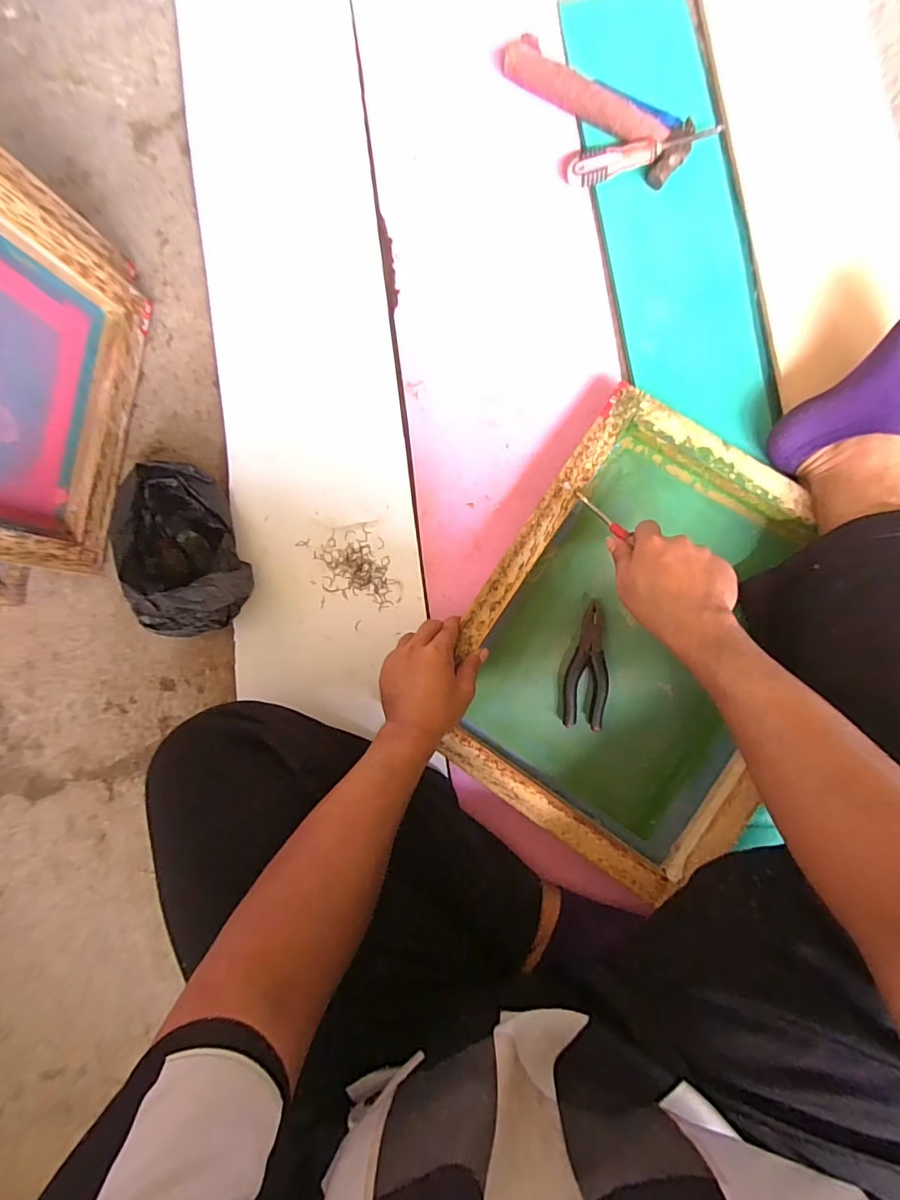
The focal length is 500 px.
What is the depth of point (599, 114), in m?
0.61
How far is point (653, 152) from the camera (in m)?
0.62
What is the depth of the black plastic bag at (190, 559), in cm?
59.7
